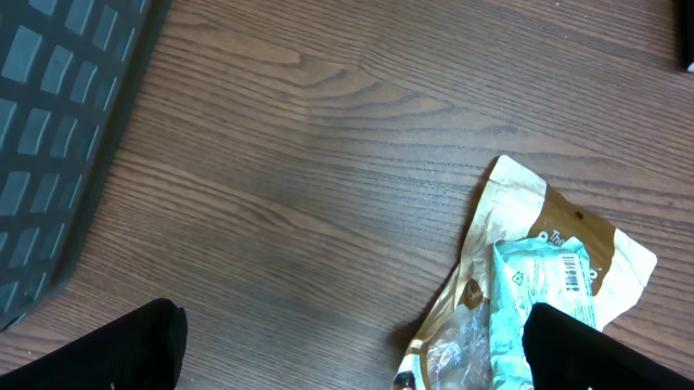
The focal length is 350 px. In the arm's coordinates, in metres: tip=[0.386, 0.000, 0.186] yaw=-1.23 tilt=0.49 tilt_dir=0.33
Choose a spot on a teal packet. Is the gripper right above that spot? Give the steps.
Teal packet: pixel (540, 272)
Where the gripper would land: (346, 244)
Gap right in the image ≈ 0.132 m
Gap up in the image ≈ -0.013 m
Image right, in the arm's axes = (cos(yaw), sin(yaw)) = (cos(-1.23), sin(-1.23)) = (0.334, -0.942)
Image up, in the arm's axes = (-sin(yaw), cos(yaw)) = (0.942, 0.334)
Move = gap right × image right + gap up × image up = 0.132 × (0.334, -0.942) + (-0.013) × (0.942, 0.334) = (0.032, -0.129) m
New position = tip + move = (0.386, 0.000) + (0.032, -0.129) = (0.418, -0.129) m
Distance to move = √(0.032² + (-0.129)²) = 0.133 m
Lined up (within 0.02 m)? 0.133 ≥ 0.02, so no
